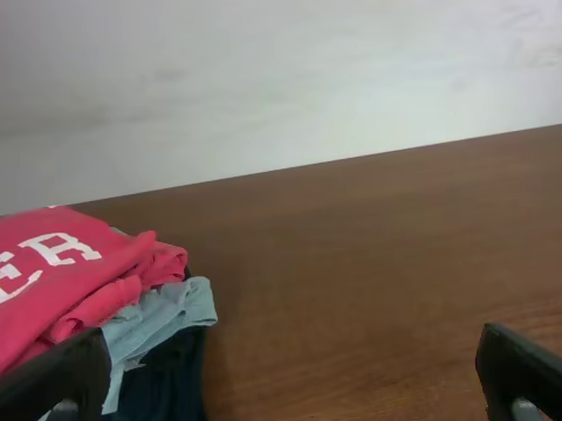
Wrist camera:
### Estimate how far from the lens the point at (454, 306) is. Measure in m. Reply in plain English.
Roughly 0.326 metres.

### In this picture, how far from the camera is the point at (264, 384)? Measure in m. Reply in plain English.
It's 0.282 metres away.

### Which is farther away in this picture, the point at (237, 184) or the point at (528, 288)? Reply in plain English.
The point at (237, 184) is deeper.

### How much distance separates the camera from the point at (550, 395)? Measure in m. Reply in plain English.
The camera is 0.067 metres from the point at (550, 395).

